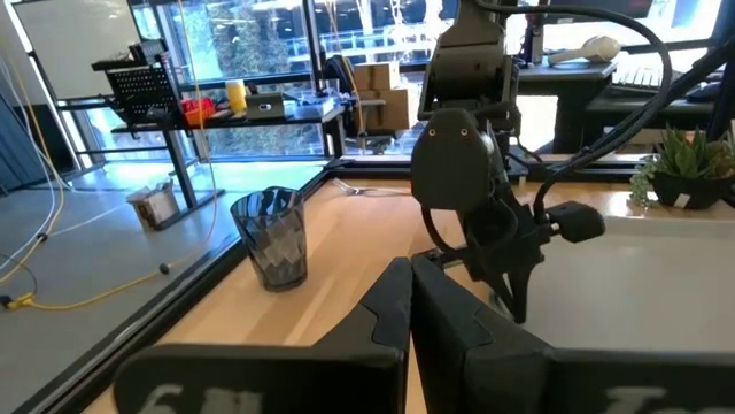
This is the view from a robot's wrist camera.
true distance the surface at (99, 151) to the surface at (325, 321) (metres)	4.4
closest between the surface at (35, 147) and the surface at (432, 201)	surface at (432, 201)
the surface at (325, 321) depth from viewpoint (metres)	0.4
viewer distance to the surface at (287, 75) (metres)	3.5
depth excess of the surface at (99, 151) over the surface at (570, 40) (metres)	2.6
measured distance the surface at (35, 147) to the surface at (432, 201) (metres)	4.9
